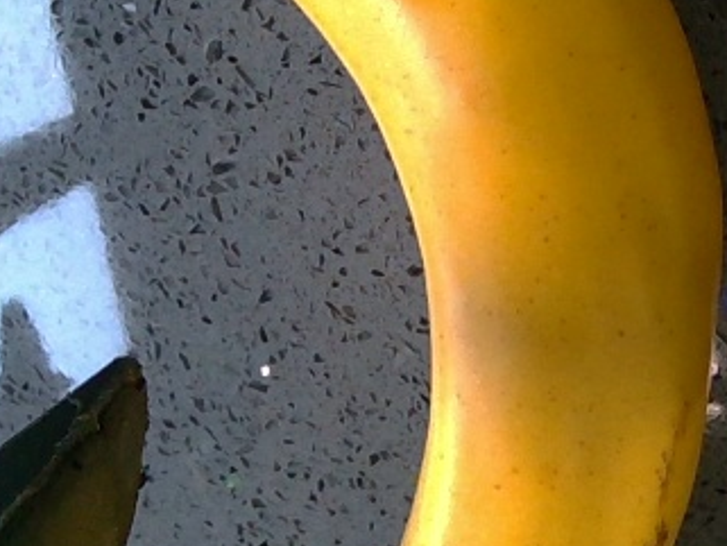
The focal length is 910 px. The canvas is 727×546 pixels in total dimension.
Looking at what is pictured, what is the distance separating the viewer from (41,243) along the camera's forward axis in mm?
167

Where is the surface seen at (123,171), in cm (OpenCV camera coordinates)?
(-4.1, -1.8, 15.6)

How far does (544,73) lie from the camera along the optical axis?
9.2cm

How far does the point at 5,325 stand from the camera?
0.178 metres

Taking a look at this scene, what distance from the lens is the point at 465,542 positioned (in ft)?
0.401

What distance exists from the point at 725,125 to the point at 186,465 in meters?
0.117

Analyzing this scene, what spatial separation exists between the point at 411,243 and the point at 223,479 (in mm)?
64

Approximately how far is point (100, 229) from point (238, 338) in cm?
3.1

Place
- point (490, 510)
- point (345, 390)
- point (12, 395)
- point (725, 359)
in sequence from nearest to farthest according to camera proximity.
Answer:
point (490, 510) → point (725, 359) → point (345, 390) → point (12, 395)

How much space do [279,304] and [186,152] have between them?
0.100 feet

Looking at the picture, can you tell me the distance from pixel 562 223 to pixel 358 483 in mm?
88

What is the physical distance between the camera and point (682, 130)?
9.6 centimetres

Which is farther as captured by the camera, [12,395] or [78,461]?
[12,395]

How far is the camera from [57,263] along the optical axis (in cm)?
16.8

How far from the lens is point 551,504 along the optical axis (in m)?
0.114

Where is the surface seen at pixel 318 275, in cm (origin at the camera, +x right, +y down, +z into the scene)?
(-0.7, 0.0, 15.5)

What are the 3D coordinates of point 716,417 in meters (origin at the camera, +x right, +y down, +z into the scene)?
(0.058, 0.024, 0.145)

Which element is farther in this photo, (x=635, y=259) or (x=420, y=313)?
(x=420, y=313)

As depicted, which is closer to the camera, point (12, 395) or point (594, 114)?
point (594, 114)

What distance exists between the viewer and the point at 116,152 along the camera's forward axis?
155 millimetres

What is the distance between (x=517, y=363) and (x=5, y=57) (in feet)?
0.335

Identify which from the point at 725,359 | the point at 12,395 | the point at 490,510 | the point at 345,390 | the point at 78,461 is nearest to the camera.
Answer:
the point at 78,461

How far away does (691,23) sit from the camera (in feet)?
0.398
